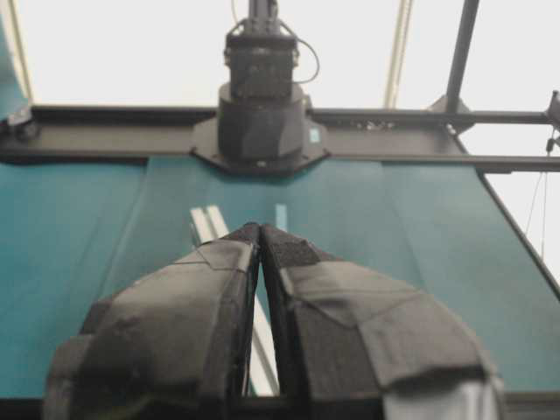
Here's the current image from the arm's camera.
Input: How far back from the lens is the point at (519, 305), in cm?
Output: 64.3cm
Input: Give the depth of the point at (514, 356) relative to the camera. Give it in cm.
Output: 57.7cm
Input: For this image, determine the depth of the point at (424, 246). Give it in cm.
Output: 74.0cm
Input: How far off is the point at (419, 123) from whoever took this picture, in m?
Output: 1.067m
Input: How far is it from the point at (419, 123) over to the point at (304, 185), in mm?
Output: 354mm
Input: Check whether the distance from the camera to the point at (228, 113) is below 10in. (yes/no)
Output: No
